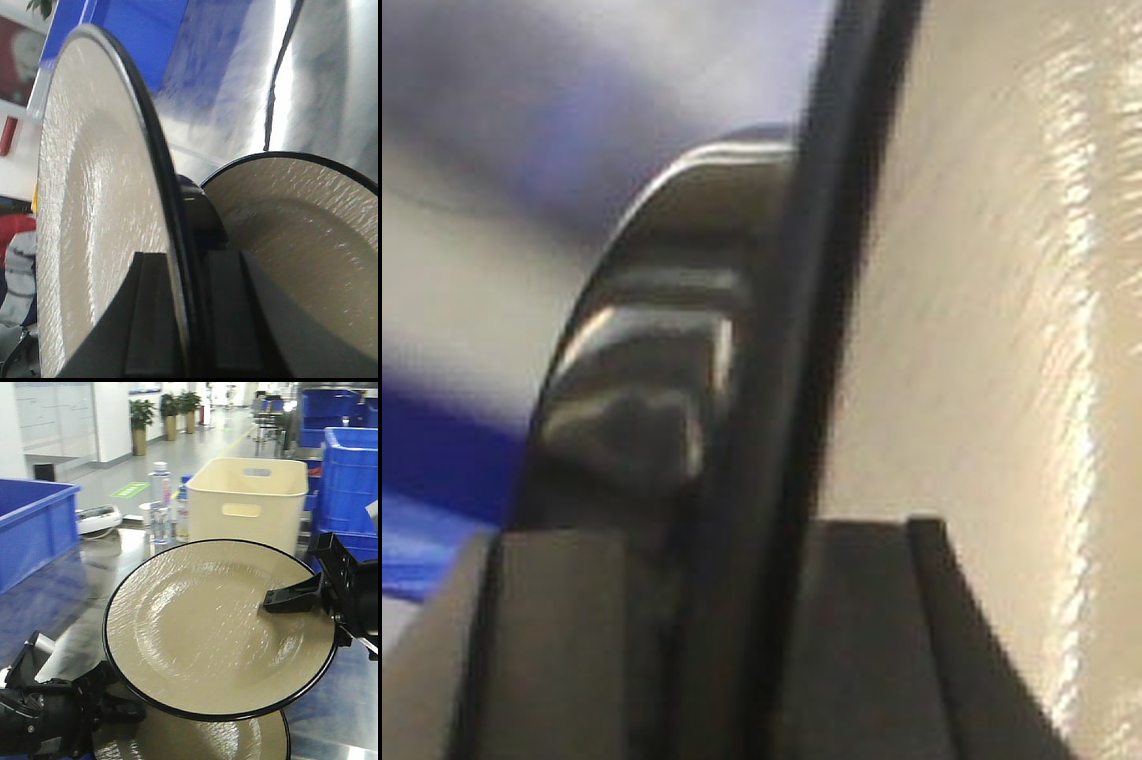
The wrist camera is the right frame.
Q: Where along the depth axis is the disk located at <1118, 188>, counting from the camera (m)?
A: ~0.216 m.
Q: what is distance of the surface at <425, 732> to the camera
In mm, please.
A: ~87 mm.
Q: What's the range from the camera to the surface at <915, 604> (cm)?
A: ~10.1 cm.
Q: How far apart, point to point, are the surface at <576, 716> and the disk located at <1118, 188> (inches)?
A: ~5.8 in.
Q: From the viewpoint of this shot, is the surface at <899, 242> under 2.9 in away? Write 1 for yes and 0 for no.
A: 0
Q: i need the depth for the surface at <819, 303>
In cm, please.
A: ~10.3 cm.
